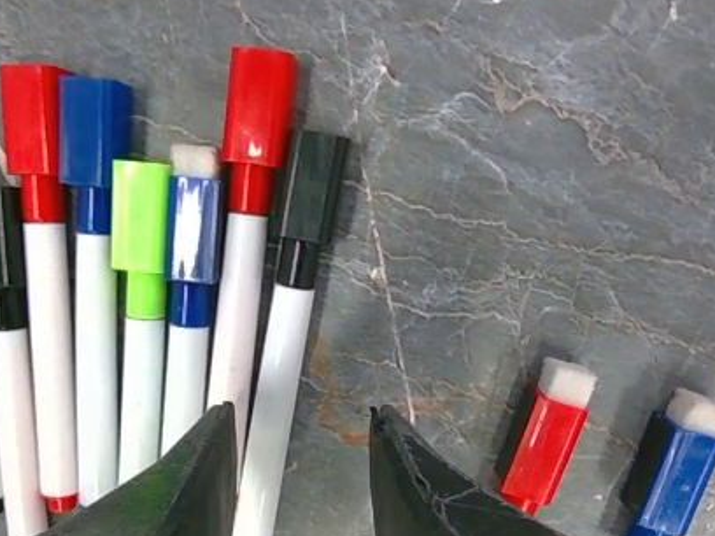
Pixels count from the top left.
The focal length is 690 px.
**How far away from the fingertips is the red cap at (x=547, y=437)? No need to be exact. Don't use digits.**
fifty-three millimetres

**right of the claw: the pen caps at (x=32, y=119)?**
no

**How far into the scene is the blue cap at (x=670, y=463), counting from the camera? No need to be exact. Don't use digits.**
one hundred forty-four millimetres

**how far left or right do the fingers have to go to be in line with the blue cap at (x=670, y=463)
No need to be exact. Don't use digits.**
seventy-eight millimetres to the right

**Along the viewing direction, how far away is the pen caps at (x=32, y=119)? No need to be exact. Don't use digits.**
one hundred forty-seven millimetres

